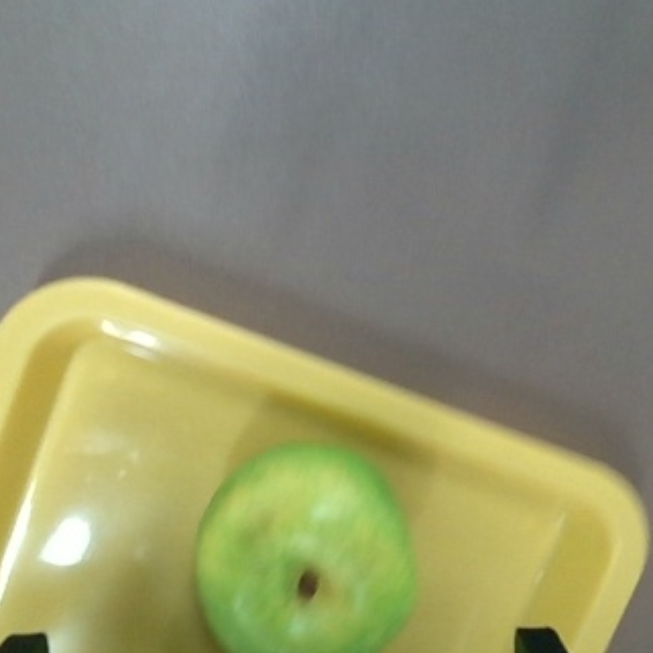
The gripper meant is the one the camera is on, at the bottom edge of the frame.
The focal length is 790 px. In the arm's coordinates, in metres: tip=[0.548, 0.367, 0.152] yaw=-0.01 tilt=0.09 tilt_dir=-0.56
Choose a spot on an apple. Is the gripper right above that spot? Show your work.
Apple: at (306, 564)
Going straight down, the gripper lands at: (277, 494)
Error right in the image ~ 0.009 m
Error up in the image ~ -0.022 m
Image right, in the arm's axes = (cos(yaw), sin(yaw)) = (cos(-0.01), sin(-0.01)) = (1.000, -0.010)
Image up, in the arm's axes = (-sin(yaw), cos(yaw)) = (0.010, 1.000)
Move = error right * image right + error up * image up = 0.009 * (1.000, -0.010) + (-0.022) * (0.010, 1.000) = (0.009, -0.022) m
Target = tip + move = (0.548, 0.367) + (0.009, -0.022) = (0.557, 0.345) m
Distance to move = sqrt(0.009**2 + (-0.022)**2) = 0.024 m
Lined up (within 0.02 m)? 0.024 >= 0.02, so no
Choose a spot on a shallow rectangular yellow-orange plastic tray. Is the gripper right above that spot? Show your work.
Shallow rectangular yellow-orange plastic tray: at (116, 401)
Going straight down, the gripper lands at: (277, 494)
Error right in the image ~ -0.060 m
Error up in the image ~ 0.020 m
Image right, in the arm's axes = (cos(yaw), sin(yaw)) = (cos(-0.01), sin(-0.01)) = (1.000, -0.010)
Image up, in the arm's axes = (-sin(yaw), cos(yaw)) = (0.010, 1.000)
Move = error right * image right + error up * image up = -0.060 * (1.000, -0.010) + 0.020 * (0.010, 1.000) = (-0.060, 0.021) m
Target = tip + move = (0.548, 0.367) + (-0.060, 0.021) = (0.488, 0.388) m
Distance to move = sqrt((-0.060)**2 + 0.021**2) = 0.064 m
Lined up (within 0.02 m)? 0.064 >= 0.02, so no
